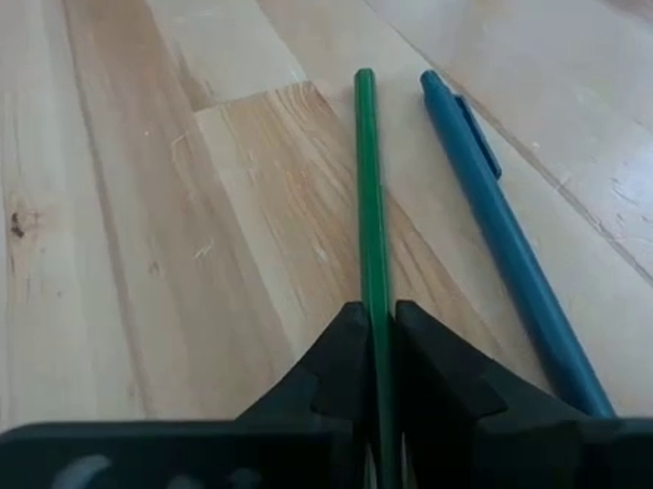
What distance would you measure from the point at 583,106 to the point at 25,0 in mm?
197

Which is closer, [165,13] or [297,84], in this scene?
[297,84]

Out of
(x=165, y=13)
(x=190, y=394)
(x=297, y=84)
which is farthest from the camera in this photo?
(x=165, y=13)

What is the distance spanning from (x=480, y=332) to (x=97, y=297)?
80mm

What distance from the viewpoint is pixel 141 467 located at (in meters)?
0.036

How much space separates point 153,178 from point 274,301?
49mm

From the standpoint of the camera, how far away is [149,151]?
128 millimetres

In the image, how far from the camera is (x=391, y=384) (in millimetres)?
90

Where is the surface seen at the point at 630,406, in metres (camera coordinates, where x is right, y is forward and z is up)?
(0.055, 0.085, -0.030)

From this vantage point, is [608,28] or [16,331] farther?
[608,28]

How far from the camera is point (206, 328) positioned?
0.319 feet

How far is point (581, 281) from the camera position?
10.1 centimetres

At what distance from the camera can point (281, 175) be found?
12.1 centimetres

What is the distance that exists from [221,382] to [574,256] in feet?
0.262

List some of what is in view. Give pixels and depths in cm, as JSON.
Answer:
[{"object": "slim green pencil", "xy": [365, 207], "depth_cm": 10.9}, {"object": "teal-blue pen", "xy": [505, 253], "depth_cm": 9.8}]

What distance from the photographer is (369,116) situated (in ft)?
0.408

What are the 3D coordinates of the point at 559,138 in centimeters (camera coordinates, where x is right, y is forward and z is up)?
(6.3, 12.6, 2.8)

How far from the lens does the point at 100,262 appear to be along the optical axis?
0.108m
